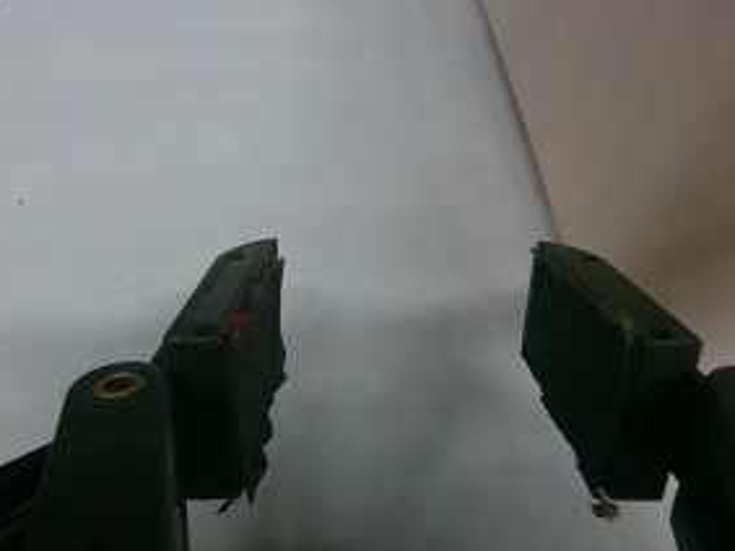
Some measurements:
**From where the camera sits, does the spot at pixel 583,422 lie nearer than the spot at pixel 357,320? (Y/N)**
Y

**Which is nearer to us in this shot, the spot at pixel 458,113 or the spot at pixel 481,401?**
the spot at pixel 481,401

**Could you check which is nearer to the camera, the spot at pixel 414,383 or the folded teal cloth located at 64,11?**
The camera can't see the folded teal cloth from here.

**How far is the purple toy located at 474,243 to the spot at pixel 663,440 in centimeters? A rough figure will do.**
I don't see the purple toy anywhere in the frame.

